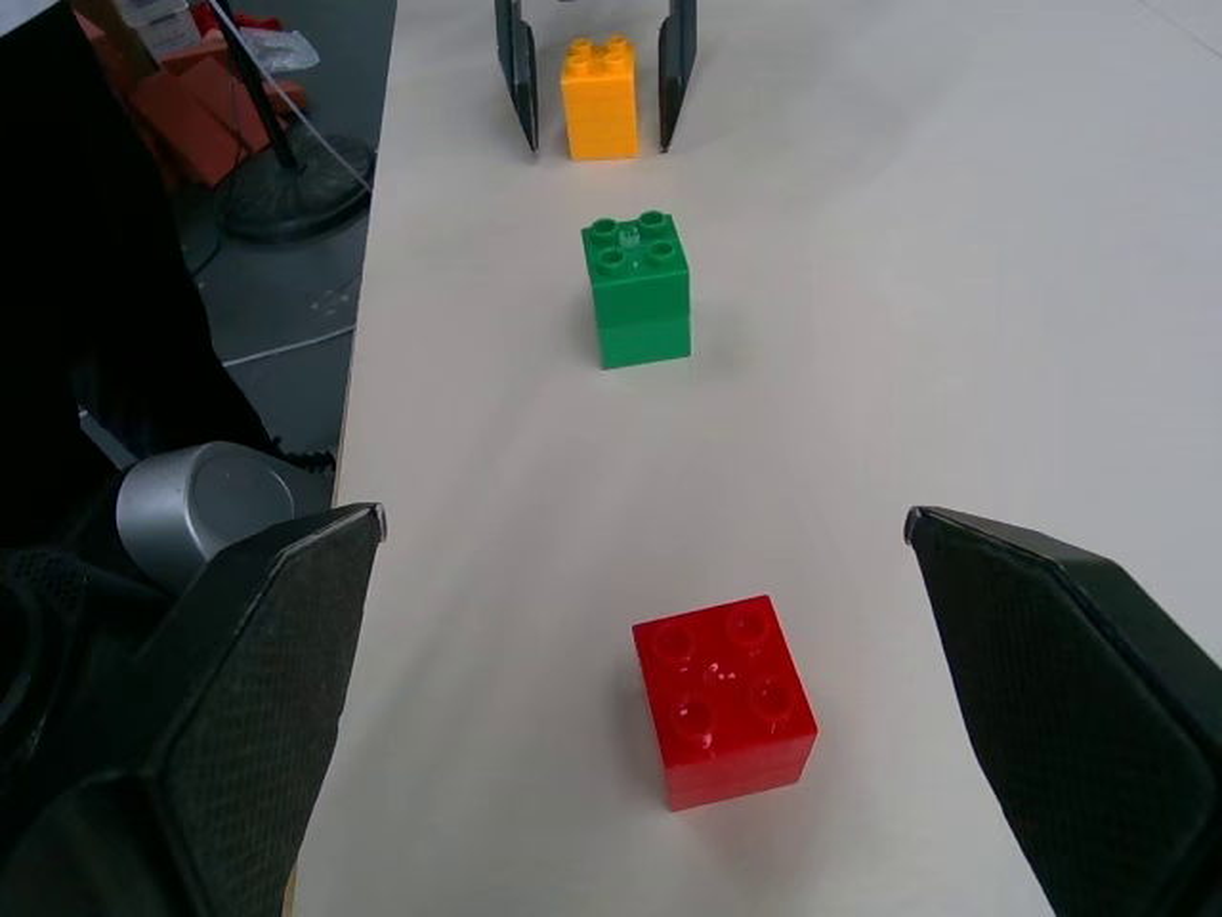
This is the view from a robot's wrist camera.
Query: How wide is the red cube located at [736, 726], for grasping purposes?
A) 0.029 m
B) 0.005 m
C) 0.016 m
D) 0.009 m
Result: A
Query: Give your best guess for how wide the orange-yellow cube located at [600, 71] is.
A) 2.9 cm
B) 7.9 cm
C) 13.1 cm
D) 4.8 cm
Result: A
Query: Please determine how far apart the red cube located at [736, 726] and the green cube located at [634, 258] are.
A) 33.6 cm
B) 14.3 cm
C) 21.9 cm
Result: B
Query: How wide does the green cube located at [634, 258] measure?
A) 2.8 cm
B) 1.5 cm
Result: A
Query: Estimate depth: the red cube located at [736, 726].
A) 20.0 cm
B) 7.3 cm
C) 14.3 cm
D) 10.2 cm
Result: C
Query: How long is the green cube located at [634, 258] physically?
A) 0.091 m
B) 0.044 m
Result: B
